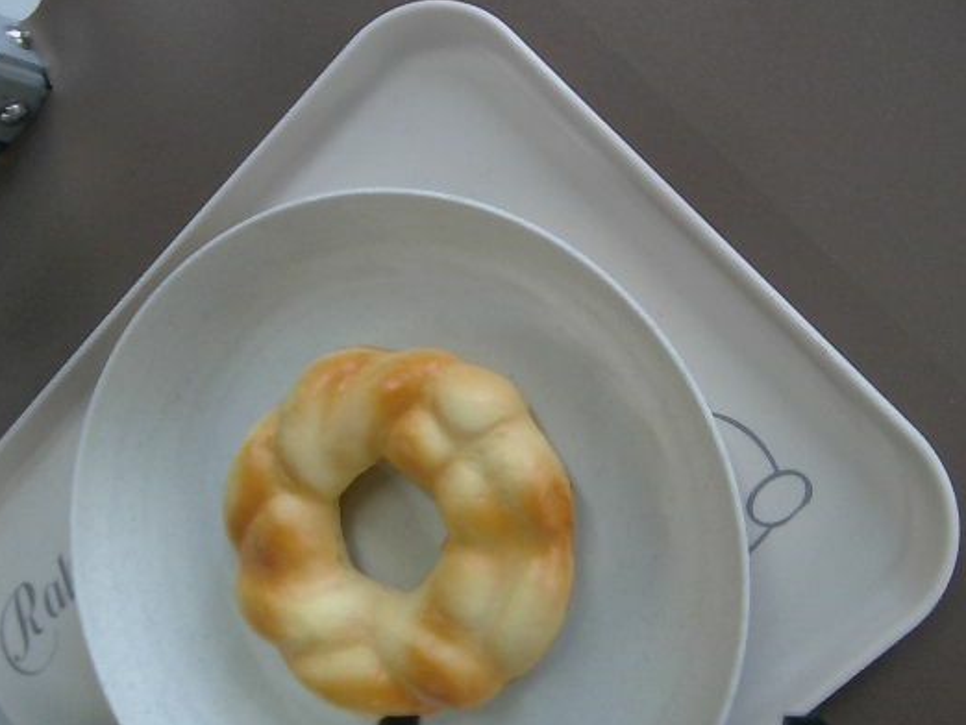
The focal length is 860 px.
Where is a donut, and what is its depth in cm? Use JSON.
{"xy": [382, 650], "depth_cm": 22.9}
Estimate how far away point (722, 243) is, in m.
0.232
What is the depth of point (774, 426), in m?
0.228
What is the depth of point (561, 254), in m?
0.242
